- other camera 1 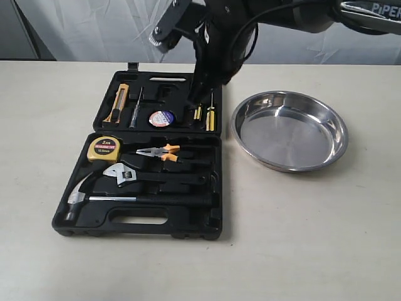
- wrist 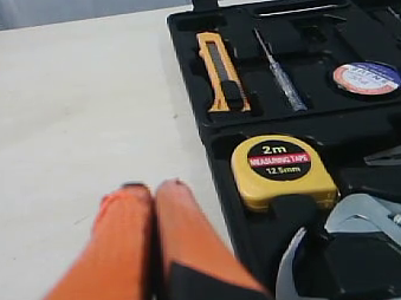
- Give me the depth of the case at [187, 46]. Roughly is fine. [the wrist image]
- around 55 cm
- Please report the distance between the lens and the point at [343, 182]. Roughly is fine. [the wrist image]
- around 41 cm
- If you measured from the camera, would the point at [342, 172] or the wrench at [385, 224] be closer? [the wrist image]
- the wrench at [385, 224]
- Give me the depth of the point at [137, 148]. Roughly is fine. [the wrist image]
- around 48 cm
